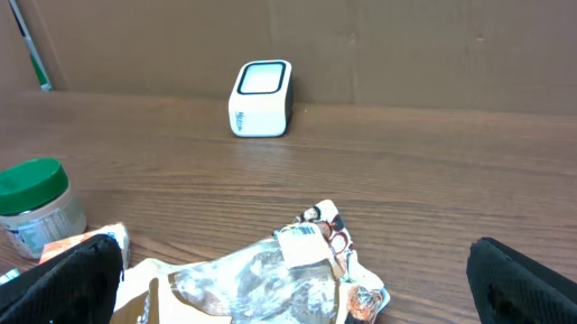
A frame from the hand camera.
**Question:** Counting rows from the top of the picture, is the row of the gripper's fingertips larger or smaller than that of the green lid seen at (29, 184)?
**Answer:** larger

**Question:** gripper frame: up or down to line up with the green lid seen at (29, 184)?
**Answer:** down

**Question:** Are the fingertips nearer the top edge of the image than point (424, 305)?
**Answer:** yes

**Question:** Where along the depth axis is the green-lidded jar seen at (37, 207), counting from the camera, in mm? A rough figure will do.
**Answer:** about 346mm

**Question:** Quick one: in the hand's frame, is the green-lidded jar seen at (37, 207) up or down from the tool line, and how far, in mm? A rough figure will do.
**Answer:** down: 149mm

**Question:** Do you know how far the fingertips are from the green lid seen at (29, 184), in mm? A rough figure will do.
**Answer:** about 358mm

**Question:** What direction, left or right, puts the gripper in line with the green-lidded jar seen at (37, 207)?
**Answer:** left

